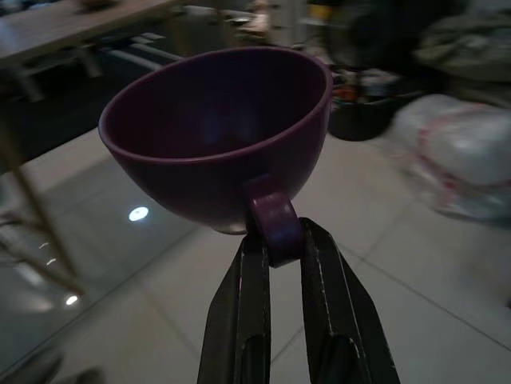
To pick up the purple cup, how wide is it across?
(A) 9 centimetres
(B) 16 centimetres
A
